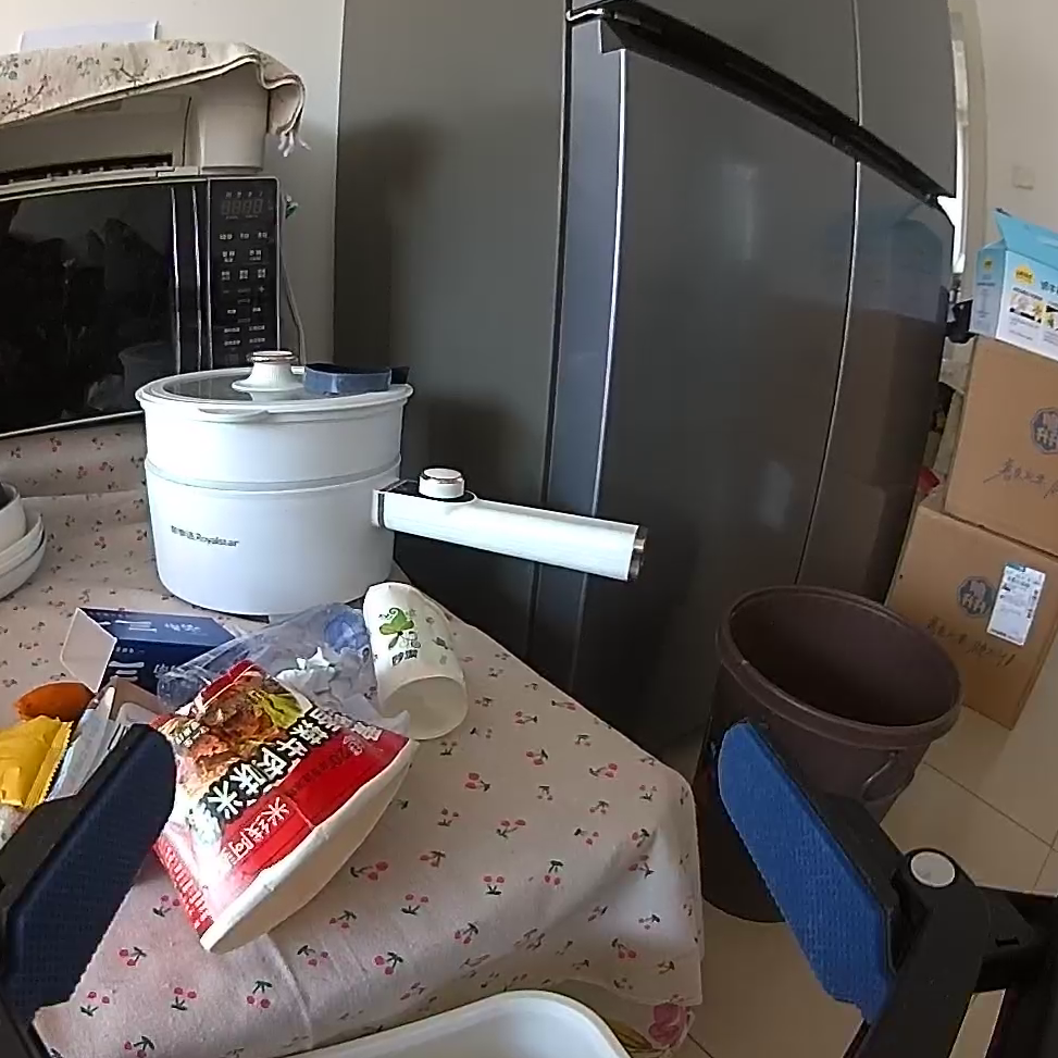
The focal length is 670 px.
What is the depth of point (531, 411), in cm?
60.9
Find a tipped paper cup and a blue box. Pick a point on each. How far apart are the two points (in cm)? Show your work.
Tipped paper cup: at (412, 657), depth ≈ 38.4 cm
Blue box: at (154, 636), depth ≈ 37.6 cm
Gap in the image plane ≈ 15.7 cm
Depth gap = 38.4 − 37.6 = 0.8 cm
Total distance = √(gap in the image plane² + depth gap²) = √(15.7² + 0.8²) = 15.7 cm
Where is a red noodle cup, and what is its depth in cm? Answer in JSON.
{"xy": [285, 804], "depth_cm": 23.2}
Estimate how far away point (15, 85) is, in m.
0.408
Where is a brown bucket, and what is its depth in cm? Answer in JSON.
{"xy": [835, 694], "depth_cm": 63.8}
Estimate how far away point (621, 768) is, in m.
0.376
